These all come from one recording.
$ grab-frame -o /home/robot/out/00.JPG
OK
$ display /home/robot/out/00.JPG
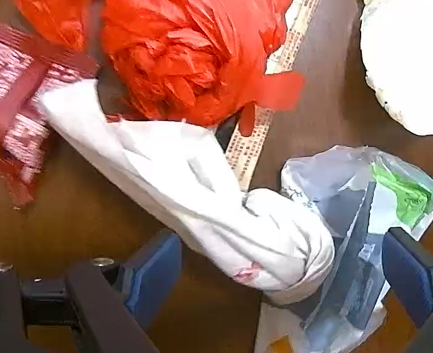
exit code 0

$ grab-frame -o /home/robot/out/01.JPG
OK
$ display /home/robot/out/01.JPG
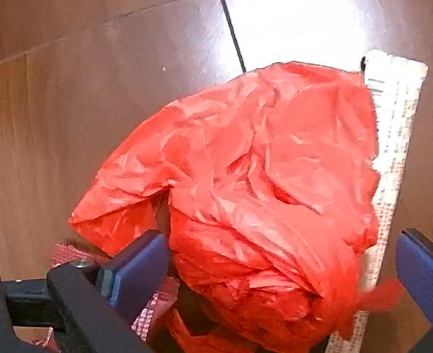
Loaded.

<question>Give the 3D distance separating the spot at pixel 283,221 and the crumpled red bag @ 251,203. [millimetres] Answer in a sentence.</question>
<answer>The straight-line distance between the spot at pixel 283,221 and the crumpled red bag @ 251,203 is 12 mm.</answer>
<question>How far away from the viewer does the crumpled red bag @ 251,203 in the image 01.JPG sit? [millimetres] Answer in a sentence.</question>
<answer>The z-distance from the camera to the crumpled red bag @ 251,203 in the image 01.JPG is 157 mm.</answer>
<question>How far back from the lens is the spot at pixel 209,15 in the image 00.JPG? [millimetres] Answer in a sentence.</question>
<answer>Relative to the camera, the spot at pixel 209,15 in the image 00.JPG sits at a depth of 153 mm.</answer>
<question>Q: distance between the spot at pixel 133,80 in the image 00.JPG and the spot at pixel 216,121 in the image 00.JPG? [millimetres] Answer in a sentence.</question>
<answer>The spot at pixel 216,121 in the image 00.JPG lies at a distance from the spot at pixel 133,80 in the image 00.JPG of about 35 mm.</answer>
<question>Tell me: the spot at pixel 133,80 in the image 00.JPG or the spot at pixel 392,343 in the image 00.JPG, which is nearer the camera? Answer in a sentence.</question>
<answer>Of the two, the spot at pixel 133,80 in the image 00.JPG and the spot at pixel 392,343 in the image 00.JPG, the one nearest the camera is the spot at pixel 133,80 in the image 00.JPG.</answer>
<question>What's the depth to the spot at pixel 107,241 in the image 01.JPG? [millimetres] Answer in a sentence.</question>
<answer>The depth of the spot at pixel 107,241 in the image 01.JPG is 188 mm.</answer>
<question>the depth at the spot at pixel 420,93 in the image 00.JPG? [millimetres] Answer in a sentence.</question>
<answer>The estimated depth of the spot at pixel 420,93 in the image 00.JPG from the camera is 197 mm.</answer>
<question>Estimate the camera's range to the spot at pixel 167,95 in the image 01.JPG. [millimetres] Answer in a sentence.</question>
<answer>From where the picture was taken, the spot at pixel 167,95 in the image 01.JPG is about 196 mm away.</answer>
